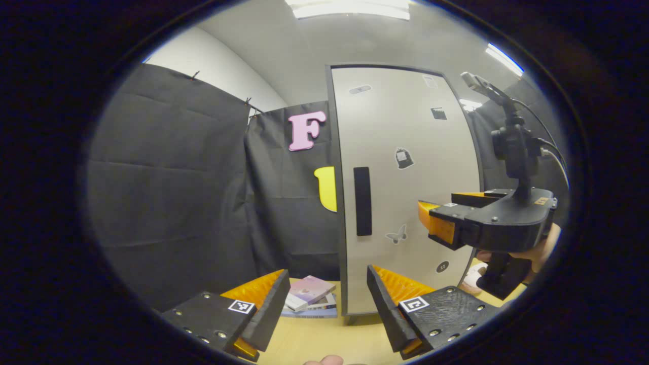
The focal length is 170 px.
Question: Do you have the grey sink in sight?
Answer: No

Question: Check if the point at (214, 205) is closer to camera than the point at (297, 121).
Answer: Yes

